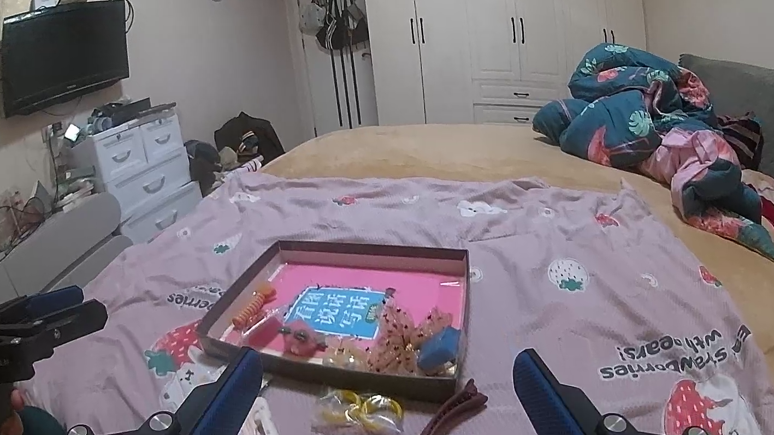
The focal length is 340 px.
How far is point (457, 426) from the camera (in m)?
0.268
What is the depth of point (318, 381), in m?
0.316
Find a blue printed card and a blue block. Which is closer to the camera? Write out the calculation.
Blue printed card: at (331, 311), depth ~ 42.3 cm
Blue block: at (440, 350), depth ~ 28.9 cm
Depths: 28.9 < 42.3
Answer: blue block
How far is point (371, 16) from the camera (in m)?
2.194
